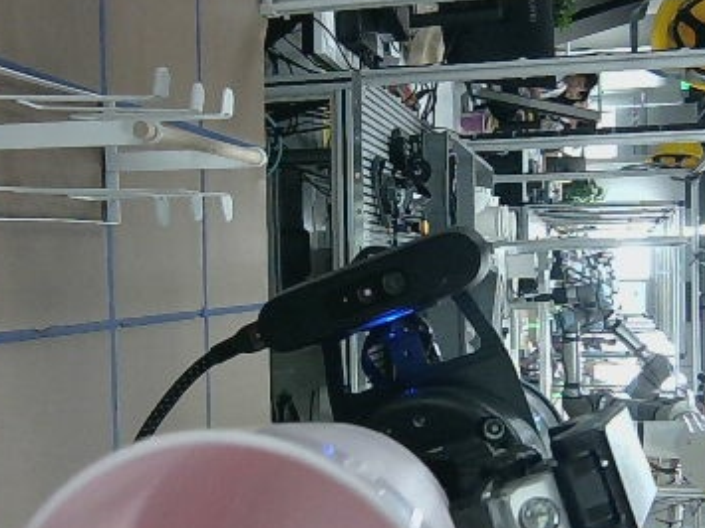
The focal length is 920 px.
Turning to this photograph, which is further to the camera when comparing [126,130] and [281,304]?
[126,130]

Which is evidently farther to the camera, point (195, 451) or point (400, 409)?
point (400, 409)

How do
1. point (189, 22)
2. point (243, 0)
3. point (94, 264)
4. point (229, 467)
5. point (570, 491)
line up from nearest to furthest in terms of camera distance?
point (229, 467) < point (570, 491) < point (94, 264) < point (189, 22) < point (243, 0)

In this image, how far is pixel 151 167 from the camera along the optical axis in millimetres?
992

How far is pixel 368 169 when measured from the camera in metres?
2.07

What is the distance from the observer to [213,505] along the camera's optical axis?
0.20m

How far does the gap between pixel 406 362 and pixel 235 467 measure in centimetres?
12.3

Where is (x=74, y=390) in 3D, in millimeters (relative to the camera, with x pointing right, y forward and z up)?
(-274, 918, -125)

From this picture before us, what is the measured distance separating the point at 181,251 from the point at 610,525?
3.184 feet

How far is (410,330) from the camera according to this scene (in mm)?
319

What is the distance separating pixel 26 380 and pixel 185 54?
497 millimetres

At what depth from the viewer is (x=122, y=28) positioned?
3.335 feet

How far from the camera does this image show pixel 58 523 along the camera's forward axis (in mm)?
157

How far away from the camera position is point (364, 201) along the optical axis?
2.04 metres

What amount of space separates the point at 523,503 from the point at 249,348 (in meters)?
0.14

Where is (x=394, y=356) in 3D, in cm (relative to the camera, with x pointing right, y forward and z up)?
(1.4, 31.1, -3.1)

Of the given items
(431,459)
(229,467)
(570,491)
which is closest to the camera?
(229,467)

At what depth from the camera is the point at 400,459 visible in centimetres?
17.9

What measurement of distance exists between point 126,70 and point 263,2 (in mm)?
438

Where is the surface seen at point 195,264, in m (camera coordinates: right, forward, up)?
(-0.199, 1.182, -0.002)

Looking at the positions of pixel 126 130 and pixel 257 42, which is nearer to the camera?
pixel 126 130

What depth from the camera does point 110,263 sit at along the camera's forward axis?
984 mm
